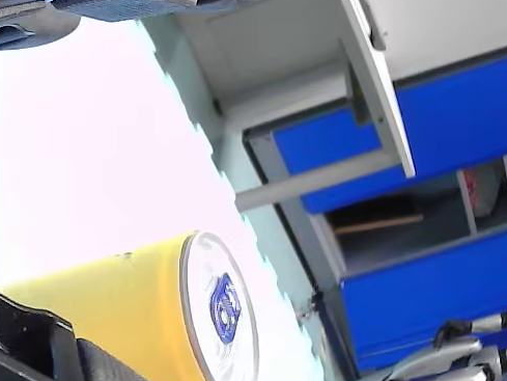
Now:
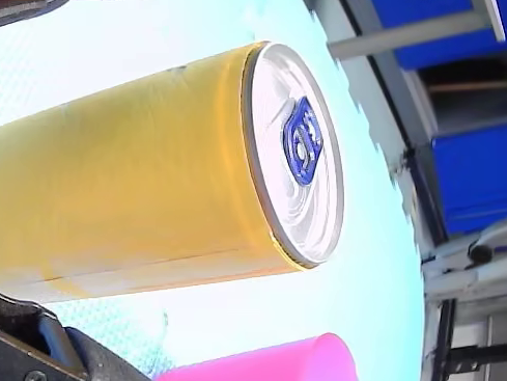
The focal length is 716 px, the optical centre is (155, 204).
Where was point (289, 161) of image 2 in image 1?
[216, 326]
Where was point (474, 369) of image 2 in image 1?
out of view
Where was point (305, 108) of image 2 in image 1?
[226, 282]
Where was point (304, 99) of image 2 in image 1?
[225, 274]
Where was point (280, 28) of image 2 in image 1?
[192, 192]
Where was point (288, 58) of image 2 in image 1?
[212, 241]
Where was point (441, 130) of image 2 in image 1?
[349, 271]
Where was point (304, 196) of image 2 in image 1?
[227, 352]
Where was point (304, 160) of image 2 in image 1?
[227, 323]
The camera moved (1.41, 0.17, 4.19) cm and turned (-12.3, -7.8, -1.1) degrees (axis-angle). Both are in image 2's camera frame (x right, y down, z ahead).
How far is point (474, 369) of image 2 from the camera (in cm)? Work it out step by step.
Match in image 1: out of view, so can't triangulate
Estimated depth ≈ 244.1 cm
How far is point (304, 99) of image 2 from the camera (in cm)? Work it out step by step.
Match in image 1: (225, 274)
Lens distortion: too large to triangulate
Estimated depth ≈ 16.7 cm
